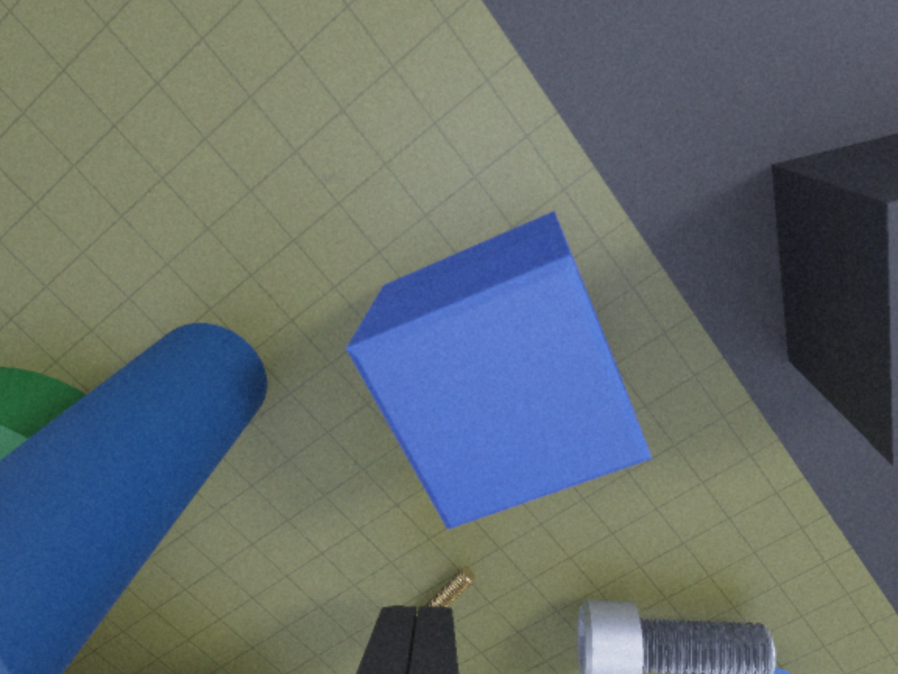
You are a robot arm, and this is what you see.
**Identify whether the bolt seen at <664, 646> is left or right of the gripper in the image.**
right

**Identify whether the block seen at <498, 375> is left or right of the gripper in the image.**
right

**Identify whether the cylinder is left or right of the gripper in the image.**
left

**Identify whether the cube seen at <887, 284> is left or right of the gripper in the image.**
right

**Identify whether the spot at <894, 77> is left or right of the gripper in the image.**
right

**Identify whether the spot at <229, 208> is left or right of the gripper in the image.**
left

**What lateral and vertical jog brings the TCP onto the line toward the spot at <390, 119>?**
left: 3 millimetres, up: 103 millimetres

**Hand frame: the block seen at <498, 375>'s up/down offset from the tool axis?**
up: 68 millimetres

